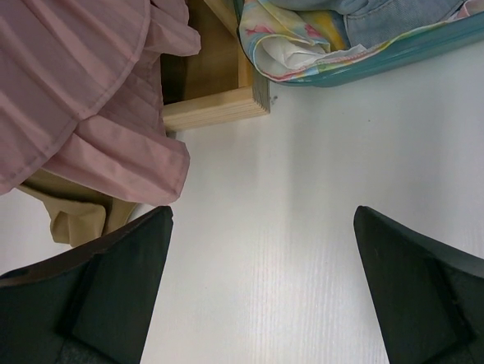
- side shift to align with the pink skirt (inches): 3.9 left
